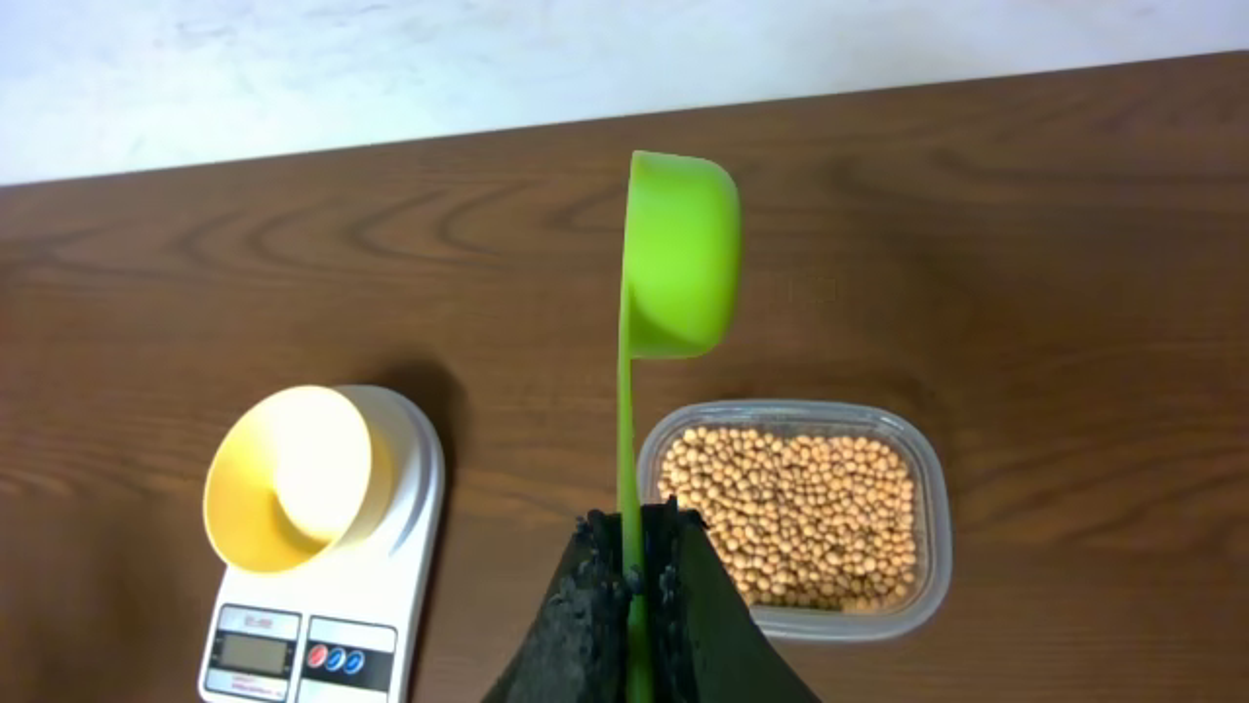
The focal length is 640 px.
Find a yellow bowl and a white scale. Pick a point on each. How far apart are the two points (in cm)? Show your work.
Yellow bowl: pixel (293, 479), depth ≈ 43.7 cm
White scale: pixel (422, 528), depth ≈ 42.7 cm
Gap across the image ≈ 9.8 cm
Depth gap = 43.7 - 42.7 = 1.0 cm
Straight-line distance = √(gap across the image² + depth gap²) = √(9.8² + 1.0²) = 9.9 cm
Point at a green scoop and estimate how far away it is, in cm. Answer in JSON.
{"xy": [680, 248], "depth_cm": 13.1}
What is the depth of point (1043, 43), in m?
0.465
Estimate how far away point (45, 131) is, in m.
0.642
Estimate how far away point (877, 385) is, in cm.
41.8
